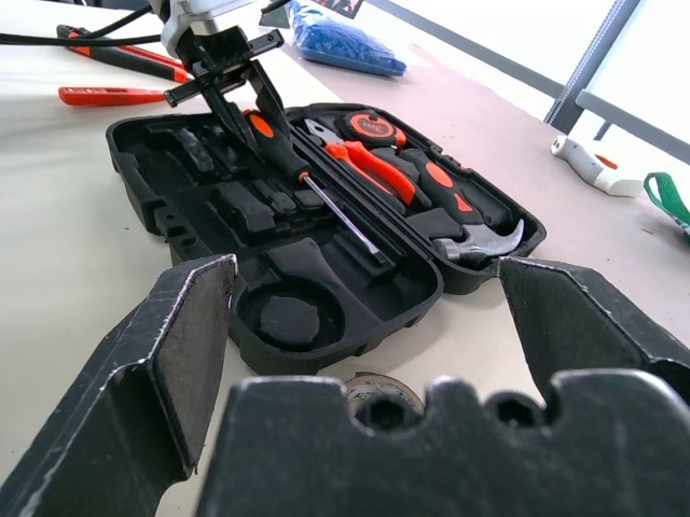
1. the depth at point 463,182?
roughly 39.7 centimeters
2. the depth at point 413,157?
roughly 40.2 centimeters
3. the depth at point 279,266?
roughly 24.5 centimeters
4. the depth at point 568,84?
roughly 85.3 centimeters
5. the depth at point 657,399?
roughly 4.9 centimeters
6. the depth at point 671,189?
roughly 48.6 centimeters
